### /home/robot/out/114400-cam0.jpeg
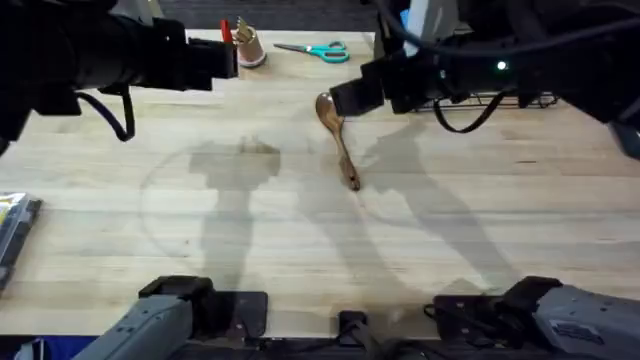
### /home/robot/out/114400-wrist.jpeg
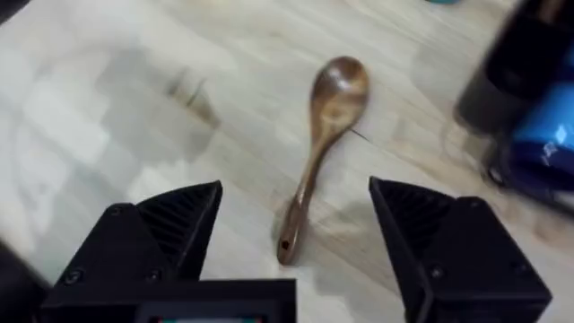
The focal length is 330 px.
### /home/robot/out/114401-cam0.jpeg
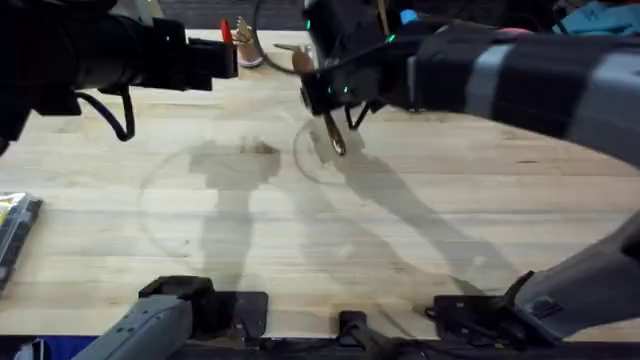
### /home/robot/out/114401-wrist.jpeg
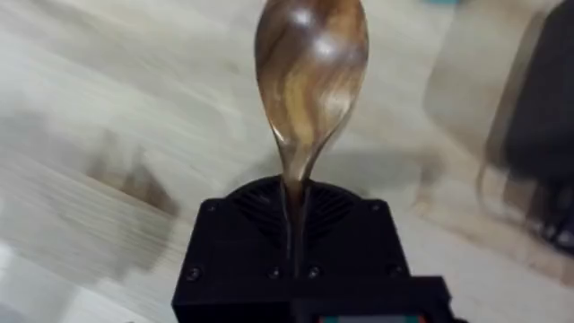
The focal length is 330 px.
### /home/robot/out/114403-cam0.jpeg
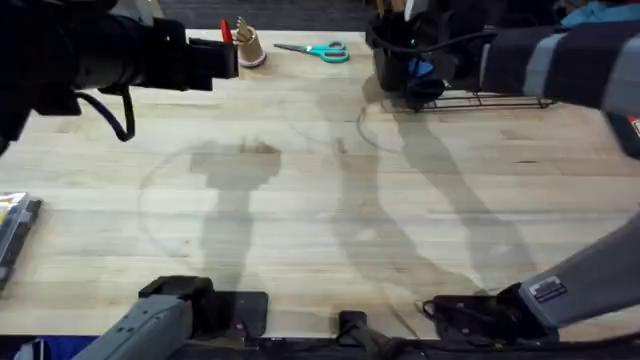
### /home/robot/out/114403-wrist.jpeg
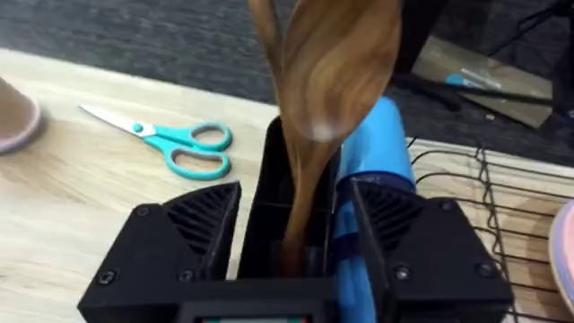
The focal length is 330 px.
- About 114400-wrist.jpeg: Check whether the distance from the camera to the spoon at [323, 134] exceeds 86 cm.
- no
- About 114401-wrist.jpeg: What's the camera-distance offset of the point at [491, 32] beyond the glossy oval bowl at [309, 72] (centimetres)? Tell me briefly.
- 13.4 cm, approximately.
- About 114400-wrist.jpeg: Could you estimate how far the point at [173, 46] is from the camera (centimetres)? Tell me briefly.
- It's roughly 46.0 cm from the lens.
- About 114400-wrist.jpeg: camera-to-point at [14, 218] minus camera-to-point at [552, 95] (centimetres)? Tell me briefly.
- It's 14.8 cm farther away.
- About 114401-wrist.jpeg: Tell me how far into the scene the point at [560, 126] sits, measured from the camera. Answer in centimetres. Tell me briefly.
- About 21.4 cm.
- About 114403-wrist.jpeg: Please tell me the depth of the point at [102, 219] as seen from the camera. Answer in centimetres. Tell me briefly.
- Approximately 33.8 cm.
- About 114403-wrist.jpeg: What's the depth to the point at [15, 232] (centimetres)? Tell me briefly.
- Roughly 32.4 cm from the viewpoint.
